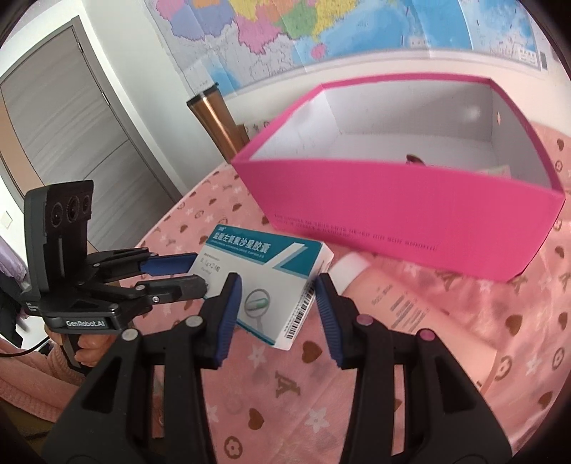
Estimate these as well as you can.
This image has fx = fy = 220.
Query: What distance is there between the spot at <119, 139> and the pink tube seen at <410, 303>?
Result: 151.3 centimetres.
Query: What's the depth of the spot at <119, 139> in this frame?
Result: 103.0 centimetres.
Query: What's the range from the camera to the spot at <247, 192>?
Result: 37.9 centimetres.
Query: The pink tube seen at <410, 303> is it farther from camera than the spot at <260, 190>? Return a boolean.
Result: False
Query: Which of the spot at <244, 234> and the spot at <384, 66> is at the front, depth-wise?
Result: The spot at <244, 234>.
